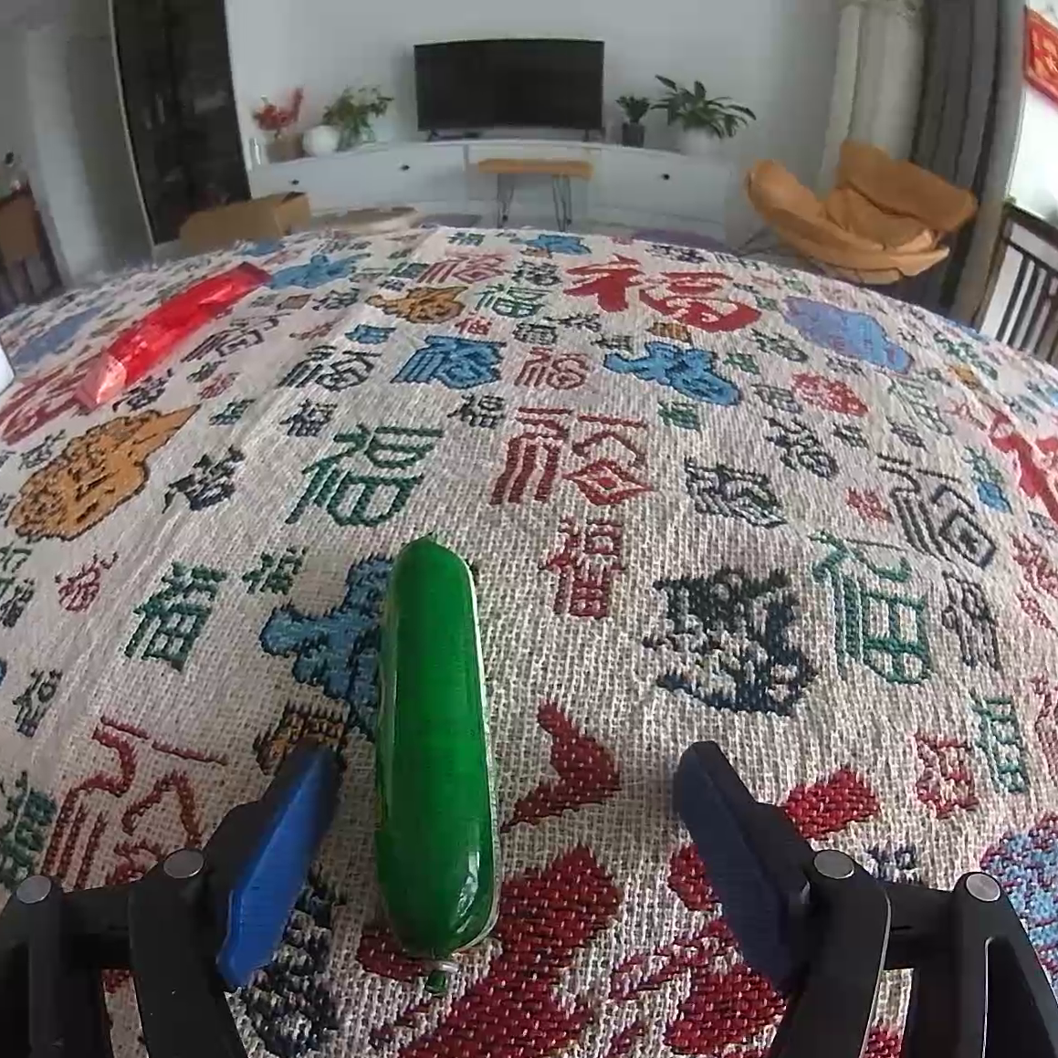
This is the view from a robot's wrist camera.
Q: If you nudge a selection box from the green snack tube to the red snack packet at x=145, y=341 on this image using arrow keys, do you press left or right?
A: left
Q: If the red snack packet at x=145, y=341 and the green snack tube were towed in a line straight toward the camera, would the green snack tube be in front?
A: yes
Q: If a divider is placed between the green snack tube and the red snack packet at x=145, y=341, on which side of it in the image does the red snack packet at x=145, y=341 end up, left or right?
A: left
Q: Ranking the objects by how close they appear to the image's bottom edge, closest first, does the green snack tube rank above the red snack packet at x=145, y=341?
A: yes
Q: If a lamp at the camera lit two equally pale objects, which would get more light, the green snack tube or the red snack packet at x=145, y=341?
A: the green snack tube
